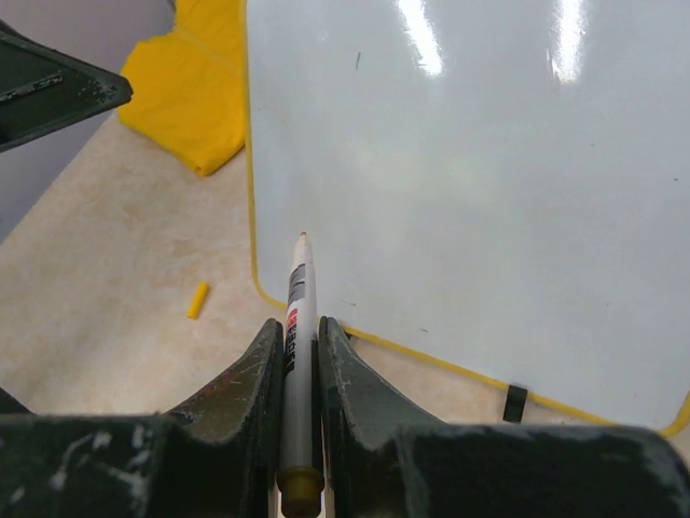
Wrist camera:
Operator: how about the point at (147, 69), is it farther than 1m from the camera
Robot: no
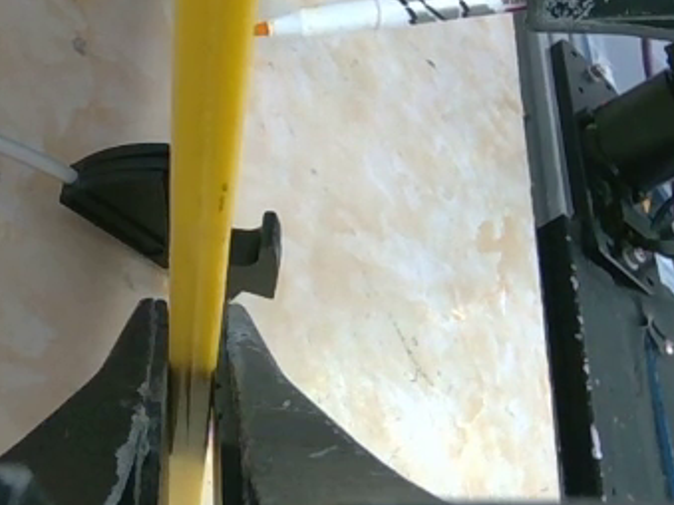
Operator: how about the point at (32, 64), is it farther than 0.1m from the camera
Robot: yes
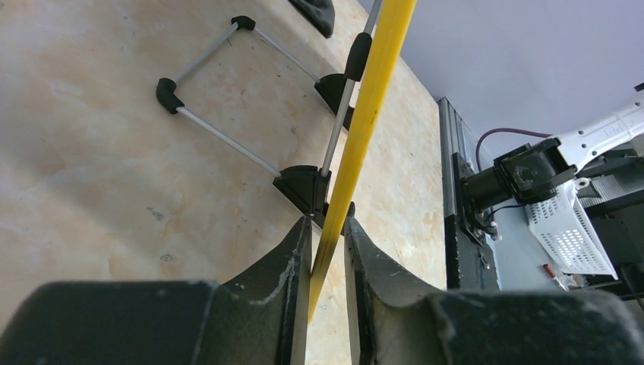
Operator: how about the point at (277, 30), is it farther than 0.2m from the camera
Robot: yes
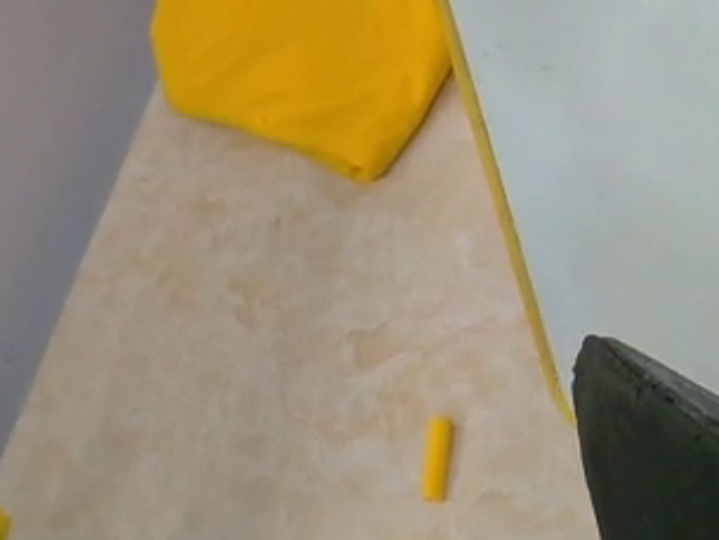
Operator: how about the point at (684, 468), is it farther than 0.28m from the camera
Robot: no
